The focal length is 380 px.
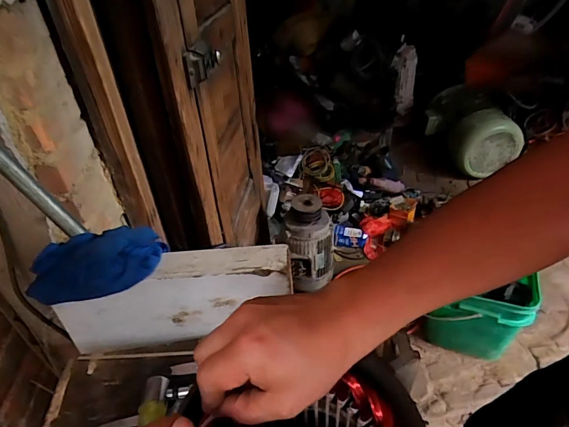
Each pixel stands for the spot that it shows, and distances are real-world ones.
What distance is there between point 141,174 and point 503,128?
1333mm

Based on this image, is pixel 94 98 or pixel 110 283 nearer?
pixel 110 283

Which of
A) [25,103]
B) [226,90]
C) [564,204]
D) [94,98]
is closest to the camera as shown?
[564,204]

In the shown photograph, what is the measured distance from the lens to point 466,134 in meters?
1.520

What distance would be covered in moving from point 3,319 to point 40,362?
12.8 cm

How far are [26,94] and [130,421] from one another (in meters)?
0.429

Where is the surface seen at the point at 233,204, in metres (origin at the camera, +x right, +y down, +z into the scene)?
(-0.147, -0.026, 1.086)

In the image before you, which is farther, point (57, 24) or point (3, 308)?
point (3, 308)

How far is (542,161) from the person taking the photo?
0.297m

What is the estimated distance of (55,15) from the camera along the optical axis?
0.506m

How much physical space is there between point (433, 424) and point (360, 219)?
778 mm

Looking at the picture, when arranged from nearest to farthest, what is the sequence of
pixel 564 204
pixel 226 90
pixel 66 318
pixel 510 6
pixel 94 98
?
pixel 564 204
pixel 66 318
pixel 94 98
pixel 226 90
pixel 510 6

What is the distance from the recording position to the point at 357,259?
1556 mm

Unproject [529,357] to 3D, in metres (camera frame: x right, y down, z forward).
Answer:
(0.756, 0.447, 1.179)

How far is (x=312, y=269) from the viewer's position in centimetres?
135.2

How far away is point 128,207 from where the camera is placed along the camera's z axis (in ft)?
2.418

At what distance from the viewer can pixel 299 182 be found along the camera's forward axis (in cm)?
153.1

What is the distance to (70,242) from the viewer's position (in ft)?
1.722

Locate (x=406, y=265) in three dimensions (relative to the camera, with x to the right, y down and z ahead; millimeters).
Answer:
(90, 39, 281)

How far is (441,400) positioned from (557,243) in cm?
105.5

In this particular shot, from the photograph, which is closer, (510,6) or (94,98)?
(94,98)

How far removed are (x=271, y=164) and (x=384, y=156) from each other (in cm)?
50.2

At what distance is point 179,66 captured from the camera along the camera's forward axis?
64.6cm
